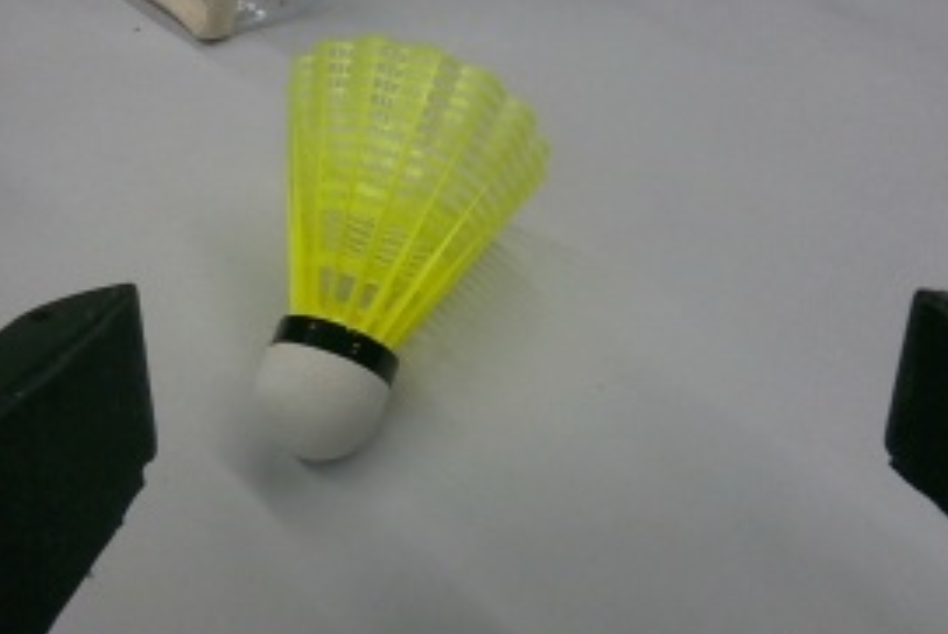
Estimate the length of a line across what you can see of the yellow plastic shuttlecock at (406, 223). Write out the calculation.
True size ≈ 7.2 cm
Opposite edges: (387, 401), (426, 46)
Size in pixels = √((426 - 387)² + (401 - 46)²) = 357 px
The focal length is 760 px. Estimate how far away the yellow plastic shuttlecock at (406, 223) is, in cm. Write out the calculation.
Depth = focal length × true size / size in pixels = 760 × 7.2 / 357 = 15.3 cm
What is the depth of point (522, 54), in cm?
26.0
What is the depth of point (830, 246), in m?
0.208
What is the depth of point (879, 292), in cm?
19.8
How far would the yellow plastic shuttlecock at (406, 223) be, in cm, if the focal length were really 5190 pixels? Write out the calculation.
Depth = focal length × true size / size in pixels = 5190 × 7.2 / 357 = 104.7 cm
